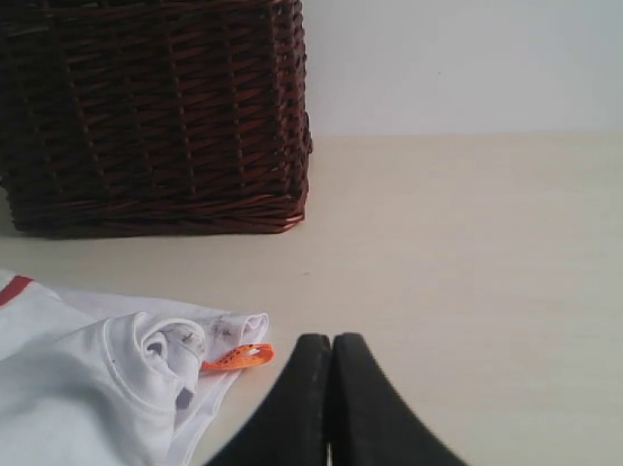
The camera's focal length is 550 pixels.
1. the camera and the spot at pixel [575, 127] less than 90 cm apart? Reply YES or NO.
YES
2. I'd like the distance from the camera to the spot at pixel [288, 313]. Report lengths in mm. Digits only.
425
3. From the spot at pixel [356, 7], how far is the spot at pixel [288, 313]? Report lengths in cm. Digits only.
38.0
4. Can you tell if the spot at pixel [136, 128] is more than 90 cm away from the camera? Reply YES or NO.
NO
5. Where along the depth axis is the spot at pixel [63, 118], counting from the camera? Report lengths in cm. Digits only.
47.5
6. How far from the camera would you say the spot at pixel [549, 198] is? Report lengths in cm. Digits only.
54.8
